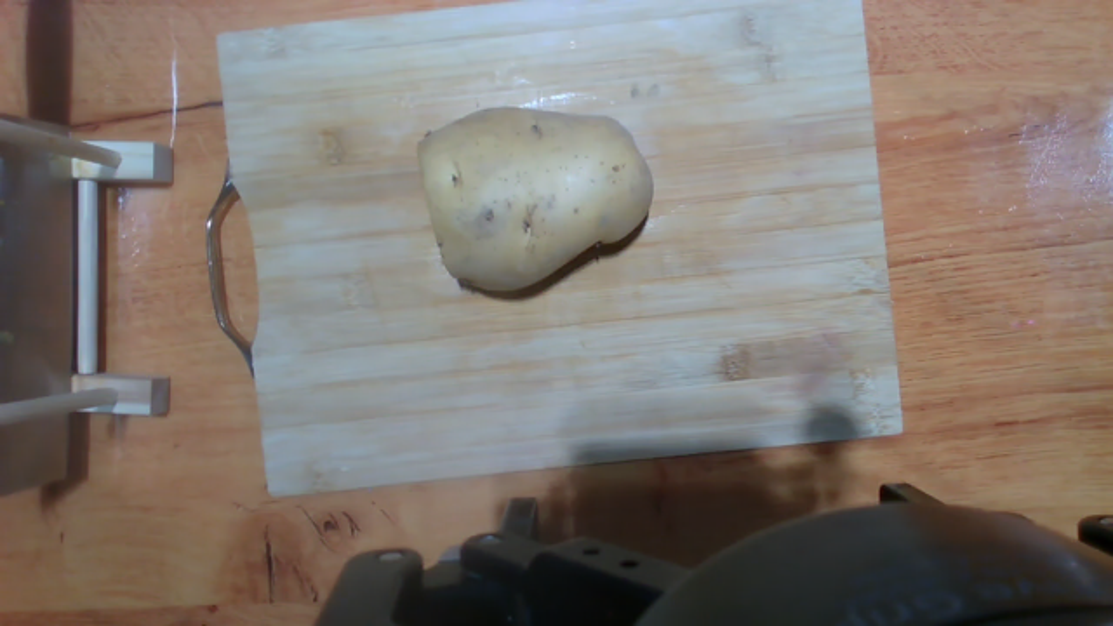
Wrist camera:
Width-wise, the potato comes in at 9.8 centimetres.
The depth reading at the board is 41.1 centimetres.
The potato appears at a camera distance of 34.8 centimetres.
